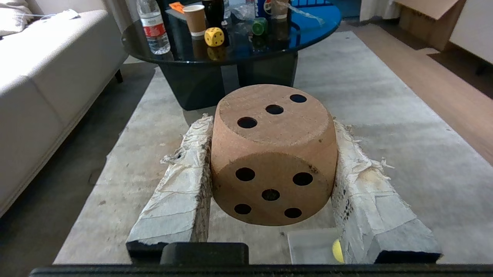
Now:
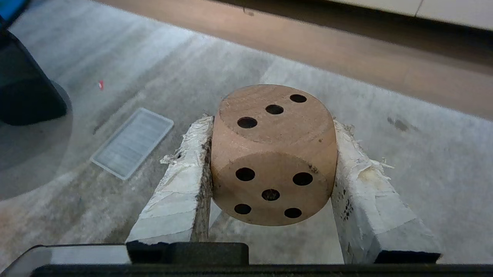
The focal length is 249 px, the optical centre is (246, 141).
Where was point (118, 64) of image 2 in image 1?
hidden
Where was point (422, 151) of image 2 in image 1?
[475, 193]
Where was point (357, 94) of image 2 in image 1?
[411, 135]
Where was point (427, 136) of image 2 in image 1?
[482, 182]
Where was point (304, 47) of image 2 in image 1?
[363, 91]
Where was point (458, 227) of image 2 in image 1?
out of view
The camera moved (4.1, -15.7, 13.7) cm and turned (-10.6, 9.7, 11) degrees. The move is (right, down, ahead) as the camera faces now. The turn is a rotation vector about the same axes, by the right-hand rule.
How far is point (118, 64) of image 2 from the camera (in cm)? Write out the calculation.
Match in image 1: hidden, so can't triangulate
Estimated depth ≈ 119.8 cm
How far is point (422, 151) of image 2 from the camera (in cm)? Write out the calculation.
Match in image 1: (475, 193)
Lens distortion: small
Without the rotation = (475, 193) rotated by (10.6, -9.7, -11) degrees = (407, 108)
Shift in y = 108 - 151 = -43 px
Pixels from centre = 108 - 141 = -33 px
Depth = (focal length × move down - pixels from centre × move ahead) / shift = (249 × (-15.7) - (-33) × 13.7) / (-43) = (-3909.3 - (-452.1)) / (-43) = -3457.2 / (-43) = 80.4 cm
